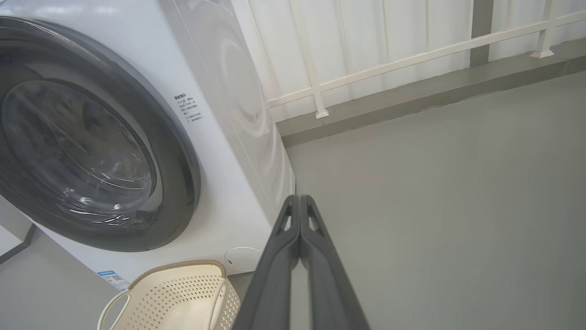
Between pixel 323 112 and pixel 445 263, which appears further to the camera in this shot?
pixel 323 112

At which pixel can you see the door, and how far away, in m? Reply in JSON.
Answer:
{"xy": [179, 183], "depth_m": 0.405}

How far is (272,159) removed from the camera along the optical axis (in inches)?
24.54

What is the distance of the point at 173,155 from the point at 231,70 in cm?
22.7

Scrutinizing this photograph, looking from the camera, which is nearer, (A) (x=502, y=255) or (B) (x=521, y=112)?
(A) (x=502, y=255)

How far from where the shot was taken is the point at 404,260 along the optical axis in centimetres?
50.0

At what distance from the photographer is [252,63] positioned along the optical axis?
64.7cm

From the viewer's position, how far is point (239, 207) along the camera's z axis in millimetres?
469

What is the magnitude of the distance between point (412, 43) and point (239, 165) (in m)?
1.08

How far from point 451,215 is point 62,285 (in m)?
1.40

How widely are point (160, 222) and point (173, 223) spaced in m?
0.03

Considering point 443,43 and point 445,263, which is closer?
point 445,263

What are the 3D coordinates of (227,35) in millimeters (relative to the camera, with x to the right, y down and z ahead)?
(-142, -293, 503)

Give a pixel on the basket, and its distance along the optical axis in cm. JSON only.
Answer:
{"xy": [182, 293], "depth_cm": 58.9}

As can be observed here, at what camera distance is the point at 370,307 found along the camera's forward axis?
0.44m

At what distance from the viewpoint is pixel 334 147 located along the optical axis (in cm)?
101.2

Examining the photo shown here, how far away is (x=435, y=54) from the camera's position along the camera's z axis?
1012mm

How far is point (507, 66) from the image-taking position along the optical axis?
97.9cm

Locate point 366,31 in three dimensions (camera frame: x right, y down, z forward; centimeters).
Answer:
(35.3, -61.4, 101.9)
